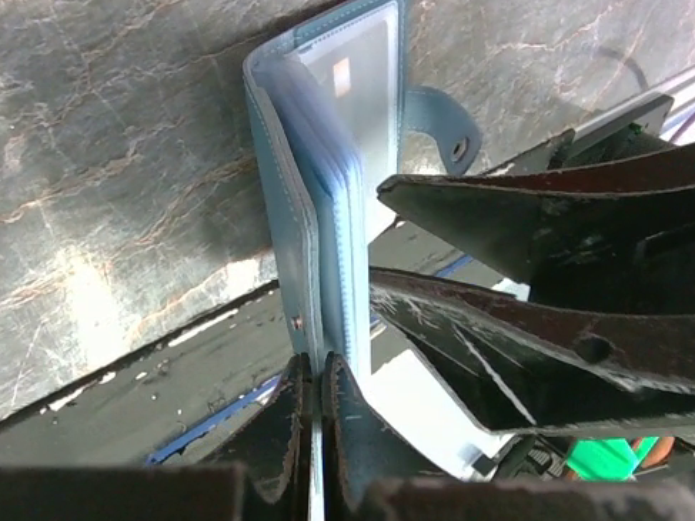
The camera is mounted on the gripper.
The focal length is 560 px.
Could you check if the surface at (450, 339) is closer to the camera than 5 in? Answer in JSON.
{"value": false}
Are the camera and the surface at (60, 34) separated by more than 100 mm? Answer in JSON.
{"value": true}
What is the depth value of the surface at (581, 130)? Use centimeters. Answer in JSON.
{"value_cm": 41.0}
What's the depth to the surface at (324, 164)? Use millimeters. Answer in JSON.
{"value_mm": 114}
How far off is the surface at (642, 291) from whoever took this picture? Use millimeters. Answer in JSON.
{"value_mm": 186}
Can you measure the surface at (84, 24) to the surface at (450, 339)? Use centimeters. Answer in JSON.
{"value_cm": 14.0}
